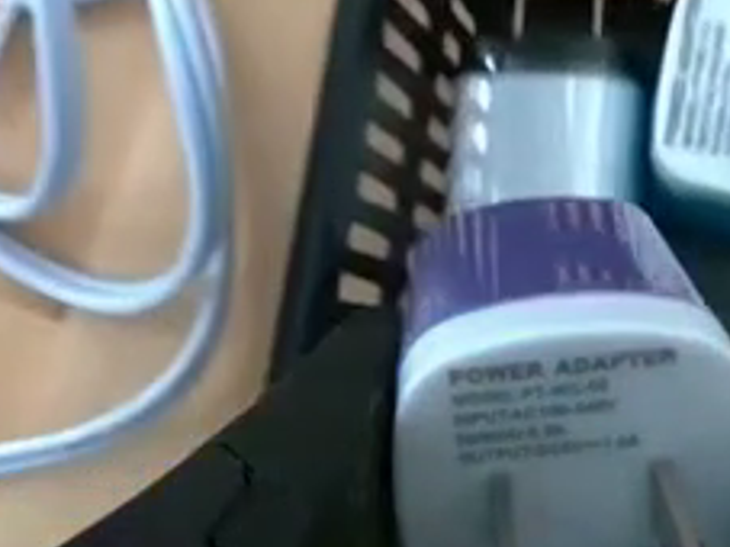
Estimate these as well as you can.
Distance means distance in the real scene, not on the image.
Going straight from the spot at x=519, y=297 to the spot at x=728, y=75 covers 72 millimeters.
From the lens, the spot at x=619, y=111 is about 150 millimeters away.
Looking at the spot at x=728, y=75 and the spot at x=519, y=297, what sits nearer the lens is the spot at x=519, y=297.
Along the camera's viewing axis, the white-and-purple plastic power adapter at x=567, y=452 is 79 millimeters out.
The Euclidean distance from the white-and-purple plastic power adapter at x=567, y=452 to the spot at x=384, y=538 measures 19 millimeters.
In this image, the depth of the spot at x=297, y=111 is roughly 202 millimeters.
